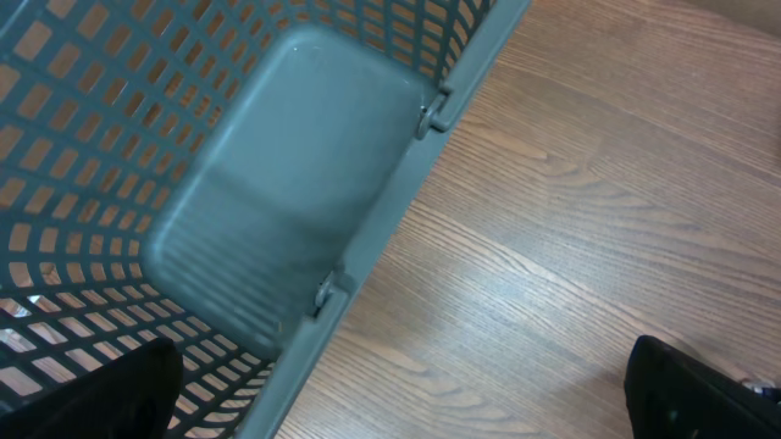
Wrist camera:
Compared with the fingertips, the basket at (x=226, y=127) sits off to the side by 0.198 m left.
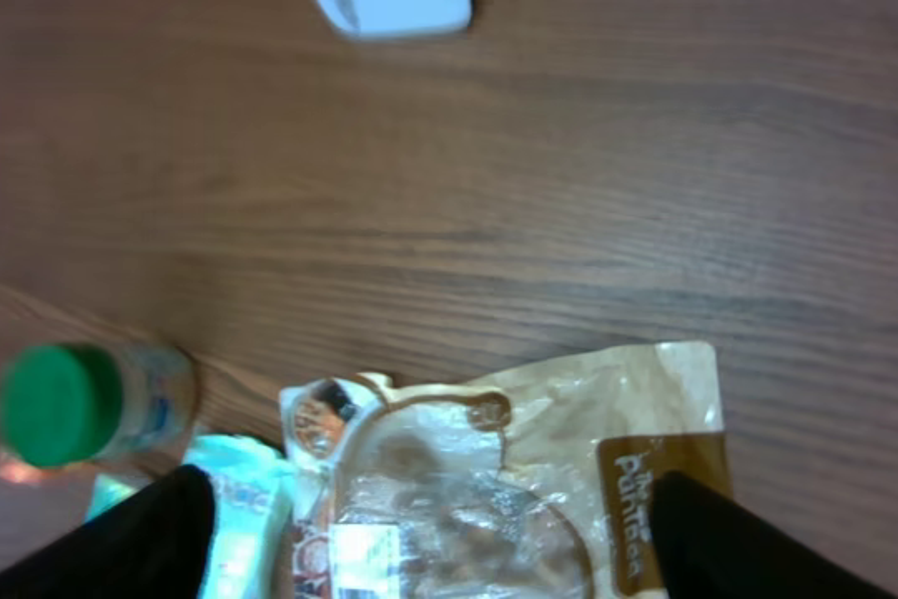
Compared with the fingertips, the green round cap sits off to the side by 0.195 m left.
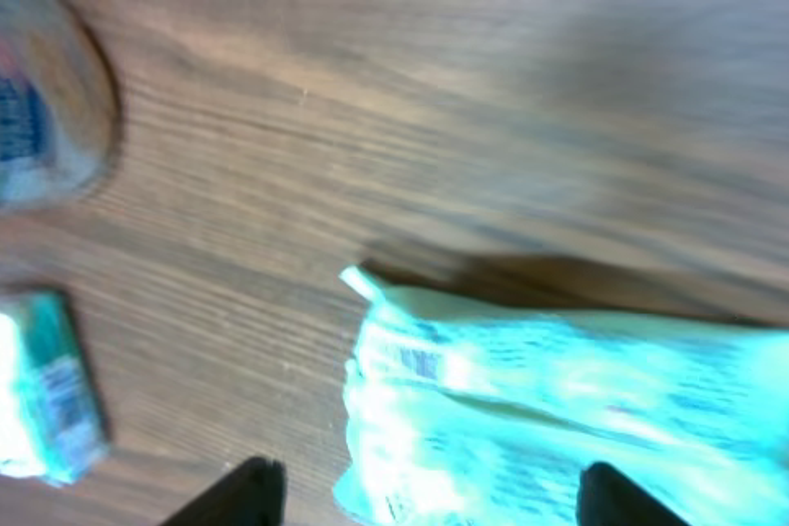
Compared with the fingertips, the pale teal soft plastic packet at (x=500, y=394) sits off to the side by 0.018 m right.
